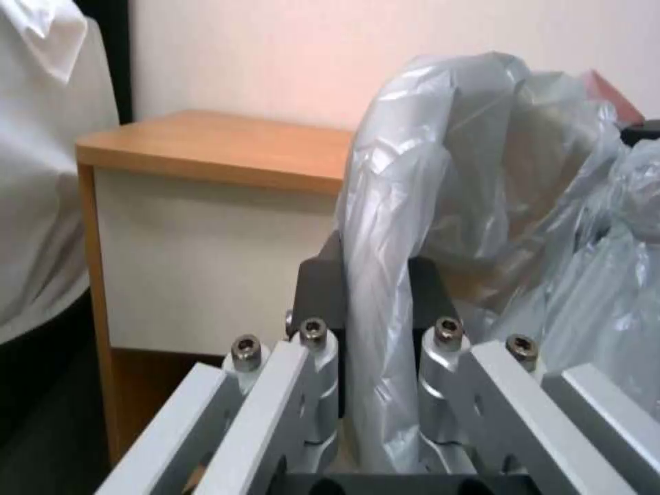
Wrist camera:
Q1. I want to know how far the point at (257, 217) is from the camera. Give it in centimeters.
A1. 32.2cm

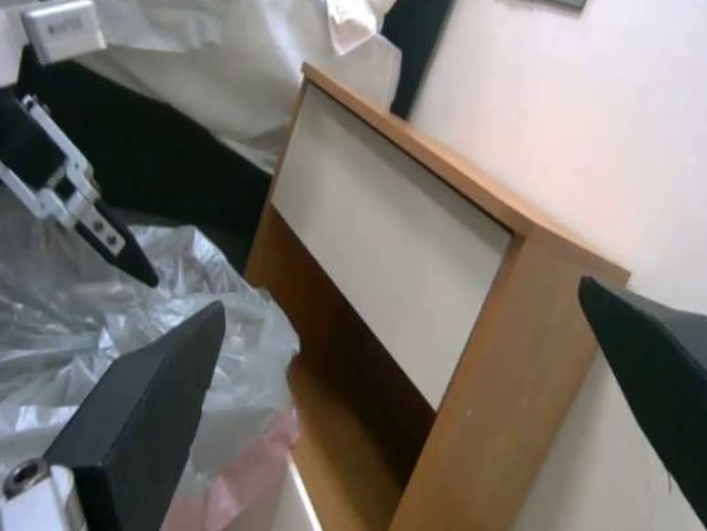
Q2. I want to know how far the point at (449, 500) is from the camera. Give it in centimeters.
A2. 49.6cm

